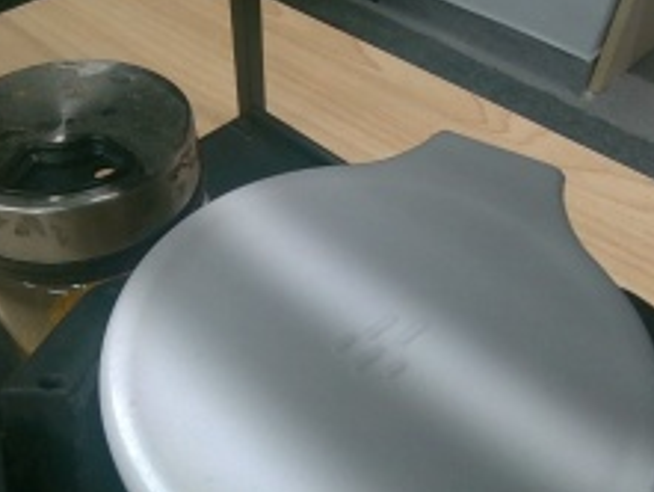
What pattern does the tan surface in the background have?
A light wood grain.
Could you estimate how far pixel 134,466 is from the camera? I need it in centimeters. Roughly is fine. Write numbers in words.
six centimetres
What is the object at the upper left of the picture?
It is a round, shiny metal piece with a dark opening in its top.
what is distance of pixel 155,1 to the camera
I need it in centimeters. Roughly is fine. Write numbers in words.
forty-eight centimetres
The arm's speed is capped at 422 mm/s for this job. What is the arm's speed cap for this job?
The arm's speed is capped at 422 mm/s.
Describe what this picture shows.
A large, smooth silver-grey rounded plate with a tab on one edge fills the foreground, with a round metal piece, dark frame parts and a wood-grain surface behind it.
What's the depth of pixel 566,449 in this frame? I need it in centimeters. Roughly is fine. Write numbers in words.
seven centimetres
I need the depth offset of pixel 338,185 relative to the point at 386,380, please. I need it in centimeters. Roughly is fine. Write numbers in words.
two centimetres
